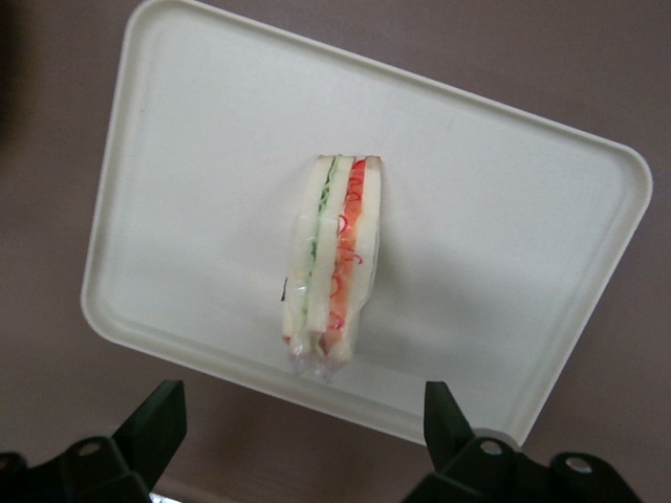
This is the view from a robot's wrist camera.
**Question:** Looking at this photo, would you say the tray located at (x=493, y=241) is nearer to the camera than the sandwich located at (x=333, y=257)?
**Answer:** No

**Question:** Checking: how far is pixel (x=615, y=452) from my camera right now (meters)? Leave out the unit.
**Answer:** 0.332

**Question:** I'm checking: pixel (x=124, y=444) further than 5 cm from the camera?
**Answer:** Yes

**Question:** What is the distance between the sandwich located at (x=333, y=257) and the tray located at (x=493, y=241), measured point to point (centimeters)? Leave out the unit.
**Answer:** 13.6

